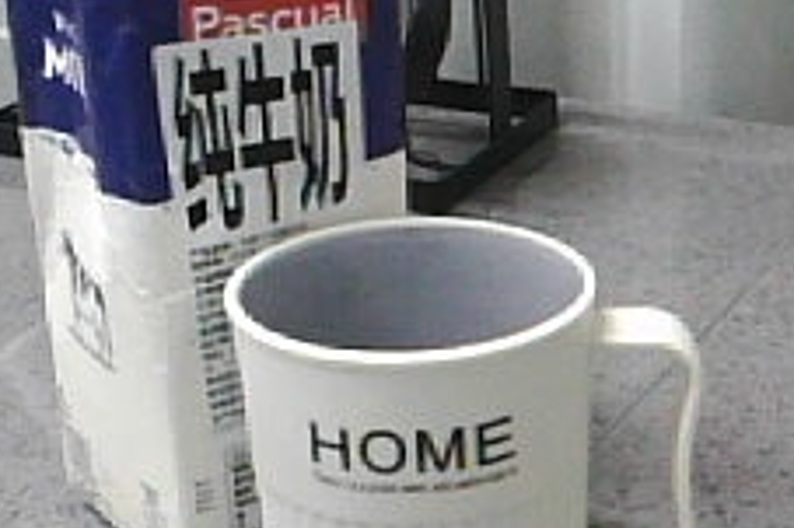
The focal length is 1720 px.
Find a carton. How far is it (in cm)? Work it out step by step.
Location: (190, 173)
Edges: (27, 162), (407, 141)
Span in pixels = sqrt((407 - 27)**2 + (162 - 141)**2) = 381 px
Physical span ~ 9.2 cm
Distance from the camera = focal length * physical span / span in pixels = 1720 * 9.2 / 381 = 41.5 cm
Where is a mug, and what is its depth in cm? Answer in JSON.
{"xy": [428, 470], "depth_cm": 36.8}
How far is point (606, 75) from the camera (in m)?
0.84
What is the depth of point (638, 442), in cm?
52.5
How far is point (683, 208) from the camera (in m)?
0.70
